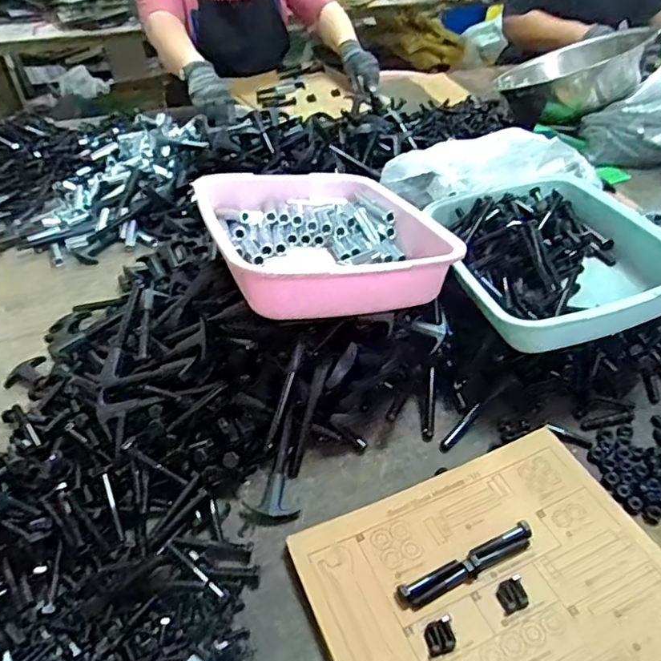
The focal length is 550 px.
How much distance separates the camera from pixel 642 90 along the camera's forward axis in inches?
43.18

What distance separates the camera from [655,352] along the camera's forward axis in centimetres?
67.5

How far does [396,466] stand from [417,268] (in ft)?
0.730

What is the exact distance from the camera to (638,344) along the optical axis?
2.218 ft

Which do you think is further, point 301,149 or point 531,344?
point 301,149

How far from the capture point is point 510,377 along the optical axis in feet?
2.102

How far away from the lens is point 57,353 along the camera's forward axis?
0.667m

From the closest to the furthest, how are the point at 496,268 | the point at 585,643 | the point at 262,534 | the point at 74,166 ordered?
the point at 585,643, the point at 262,534, the point at 496,268, the point at 74,166

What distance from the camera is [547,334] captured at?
22.35 inches

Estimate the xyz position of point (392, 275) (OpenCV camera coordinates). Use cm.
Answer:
(5.9, -5.0, 51.4)

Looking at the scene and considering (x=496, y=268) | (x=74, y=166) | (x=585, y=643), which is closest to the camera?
(x=585, y=643)

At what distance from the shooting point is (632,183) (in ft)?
3.657

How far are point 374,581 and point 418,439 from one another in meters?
0.187

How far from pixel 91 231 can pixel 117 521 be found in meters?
0.604

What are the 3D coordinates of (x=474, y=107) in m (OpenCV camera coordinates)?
(0.322, -0.489, 1.235)

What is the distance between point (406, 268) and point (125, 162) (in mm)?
727

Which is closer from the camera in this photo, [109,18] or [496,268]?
[496,268]

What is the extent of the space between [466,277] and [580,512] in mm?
280

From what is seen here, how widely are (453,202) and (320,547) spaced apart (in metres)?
0.507

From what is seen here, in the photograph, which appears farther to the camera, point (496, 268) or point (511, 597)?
point (496, 268)

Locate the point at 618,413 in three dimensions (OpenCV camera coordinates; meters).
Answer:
(0.340, 0.098, 0.625)

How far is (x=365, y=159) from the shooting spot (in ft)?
3.602

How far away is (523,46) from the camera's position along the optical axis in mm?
1981
